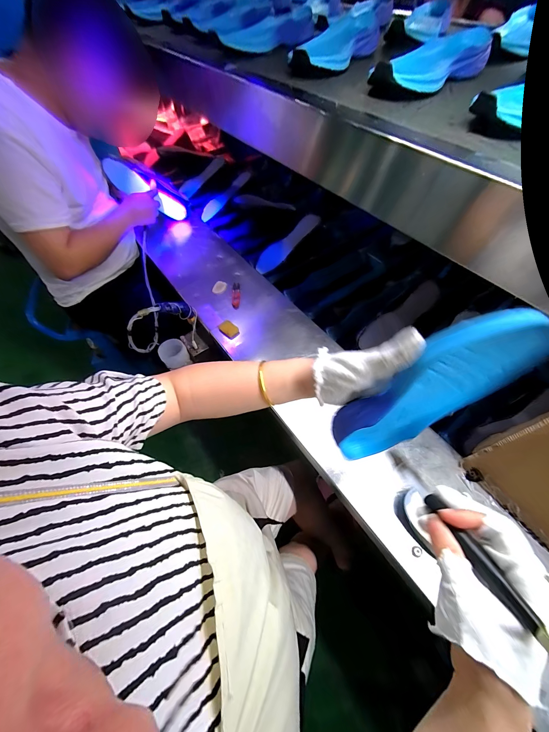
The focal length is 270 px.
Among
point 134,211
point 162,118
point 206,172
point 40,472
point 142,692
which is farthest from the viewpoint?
point 162,118

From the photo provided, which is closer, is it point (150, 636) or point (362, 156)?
point (150, 636)

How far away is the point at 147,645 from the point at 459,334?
292 millimetres

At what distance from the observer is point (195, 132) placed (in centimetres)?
164.9

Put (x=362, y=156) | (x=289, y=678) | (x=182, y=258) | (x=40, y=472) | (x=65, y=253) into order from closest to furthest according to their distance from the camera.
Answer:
(x=40, y=472) → (x=289, y=678) → (x=362, y=156) → (x=65, y=253) → (x=182, y=258)

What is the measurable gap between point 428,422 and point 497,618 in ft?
0.56

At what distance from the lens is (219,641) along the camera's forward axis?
18.4cm

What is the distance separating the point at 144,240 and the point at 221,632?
1.05 meters

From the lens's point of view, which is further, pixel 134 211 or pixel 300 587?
pixel 134 211

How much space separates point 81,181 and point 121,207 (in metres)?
0.16

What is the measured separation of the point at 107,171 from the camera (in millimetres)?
898

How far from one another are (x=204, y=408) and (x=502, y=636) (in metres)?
0.32

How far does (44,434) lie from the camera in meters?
0.18

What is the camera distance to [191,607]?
172mm

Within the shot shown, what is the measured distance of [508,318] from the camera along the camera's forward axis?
0.20 metres

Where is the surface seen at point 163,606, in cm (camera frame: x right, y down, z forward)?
(-6.4, 13.9, 15.6)

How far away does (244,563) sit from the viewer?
232 millimetres

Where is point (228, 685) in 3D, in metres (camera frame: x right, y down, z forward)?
(-0.030, 0.205, 0.173)

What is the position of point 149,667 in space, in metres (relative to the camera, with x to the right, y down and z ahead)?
(-0.063, 0.151, 0.135)

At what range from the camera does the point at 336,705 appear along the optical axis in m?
0.84

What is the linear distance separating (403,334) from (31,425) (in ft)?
0.98

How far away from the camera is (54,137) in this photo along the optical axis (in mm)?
707

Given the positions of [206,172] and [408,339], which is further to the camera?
[206,172]
